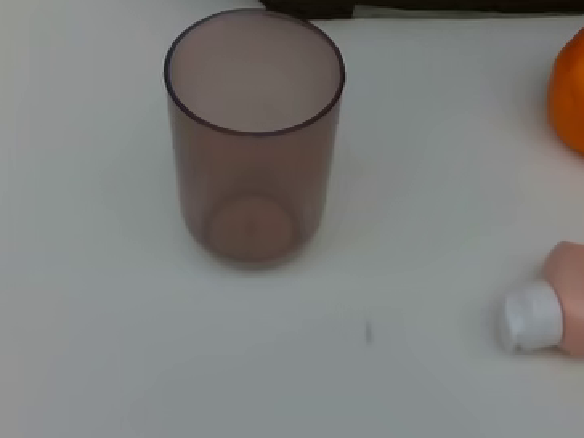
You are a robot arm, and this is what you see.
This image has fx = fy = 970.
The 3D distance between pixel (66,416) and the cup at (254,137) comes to 141 millimeters.
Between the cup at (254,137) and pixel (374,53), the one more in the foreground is the cup at (254,137).
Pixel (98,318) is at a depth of 425 millimeters.
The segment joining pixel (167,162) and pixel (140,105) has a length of 42 millimeters.
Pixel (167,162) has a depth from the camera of 478 millimeters.
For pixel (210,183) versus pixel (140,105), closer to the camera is pixel (210,183).
